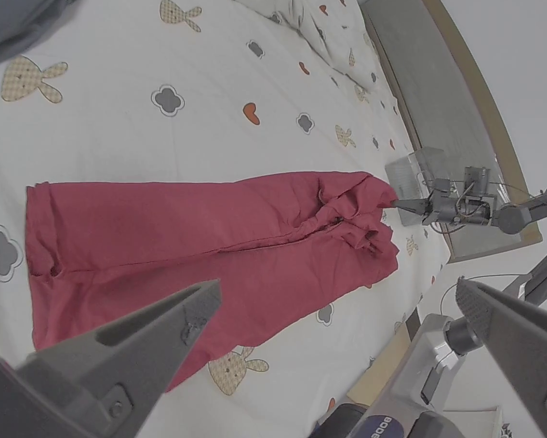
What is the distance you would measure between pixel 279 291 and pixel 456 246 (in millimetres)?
993

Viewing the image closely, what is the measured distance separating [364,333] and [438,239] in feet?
2.181

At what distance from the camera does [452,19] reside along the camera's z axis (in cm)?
76.1

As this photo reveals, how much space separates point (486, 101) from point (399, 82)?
43.4 cm

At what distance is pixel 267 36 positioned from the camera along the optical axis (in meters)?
0.477

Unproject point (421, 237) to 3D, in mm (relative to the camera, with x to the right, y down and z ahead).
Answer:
(512, 85, 792)

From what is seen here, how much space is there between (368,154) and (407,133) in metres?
0.490

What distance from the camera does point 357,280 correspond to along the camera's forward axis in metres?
0.463

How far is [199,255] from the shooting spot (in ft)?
0.972

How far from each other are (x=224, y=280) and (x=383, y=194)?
36.0 centimetres

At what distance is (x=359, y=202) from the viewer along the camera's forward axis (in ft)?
1.508

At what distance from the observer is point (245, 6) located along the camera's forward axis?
1.464 ft

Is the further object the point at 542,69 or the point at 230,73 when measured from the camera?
the point at 542,69

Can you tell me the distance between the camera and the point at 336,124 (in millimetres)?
586

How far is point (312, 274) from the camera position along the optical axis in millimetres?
404

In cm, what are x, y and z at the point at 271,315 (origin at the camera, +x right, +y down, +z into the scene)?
(-0.6, 12.4, 32.7)

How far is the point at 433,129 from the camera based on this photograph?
2.998 feet

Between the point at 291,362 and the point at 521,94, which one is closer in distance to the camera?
the point at 291,362

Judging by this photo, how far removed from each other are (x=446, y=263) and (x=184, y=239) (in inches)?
42.17

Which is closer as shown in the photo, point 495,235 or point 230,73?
point 230,73

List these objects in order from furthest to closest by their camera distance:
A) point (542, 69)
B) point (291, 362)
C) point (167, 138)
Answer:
point (542, 69) → point (291, 362) → point (167, 138)

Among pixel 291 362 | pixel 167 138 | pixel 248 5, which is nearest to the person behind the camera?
pixel 167 138

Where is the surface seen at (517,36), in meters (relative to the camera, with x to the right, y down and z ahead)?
(1.115, -0.812, 0.592)
